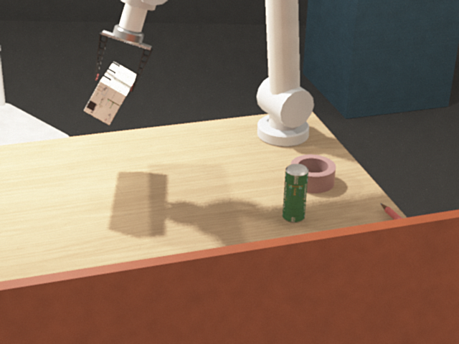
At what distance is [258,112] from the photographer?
4.426 meters

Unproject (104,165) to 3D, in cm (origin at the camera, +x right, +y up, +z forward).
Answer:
(-32.2, 1.6, 233.6)

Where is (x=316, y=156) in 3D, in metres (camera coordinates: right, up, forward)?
(0.222, 0.039, 2.310)

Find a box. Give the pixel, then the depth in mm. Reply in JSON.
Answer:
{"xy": [110, 93], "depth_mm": 2056}

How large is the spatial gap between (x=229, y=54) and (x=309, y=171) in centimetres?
282.6

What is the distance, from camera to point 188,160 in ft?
7.780

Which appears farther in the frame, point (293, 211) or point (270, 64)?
point (270, 64)

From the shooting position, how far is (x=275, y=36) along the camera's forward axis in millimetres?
2319

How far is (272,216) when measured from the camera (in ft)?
7.037

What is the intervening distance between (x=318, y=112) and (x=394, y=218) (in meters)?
2.334

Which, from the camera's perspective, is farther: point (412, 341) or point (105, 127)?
point (105, 127)

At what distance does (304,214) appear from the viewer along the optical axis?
212.6 cm

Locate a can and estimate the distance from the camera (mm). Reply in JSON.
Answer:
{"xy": [295, 193], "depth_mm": 2079}

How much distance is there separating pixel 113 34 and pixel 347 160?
71.1 centimetres

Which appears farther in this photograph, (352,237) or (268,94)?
(268,94)

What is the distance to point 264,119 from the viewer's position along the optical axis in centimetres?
251.8

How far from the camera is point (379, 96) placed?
14.355 feet

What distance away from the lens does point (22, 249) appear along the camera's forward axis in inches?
78.81

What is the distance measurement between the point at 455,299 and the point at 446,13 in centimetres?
297.3
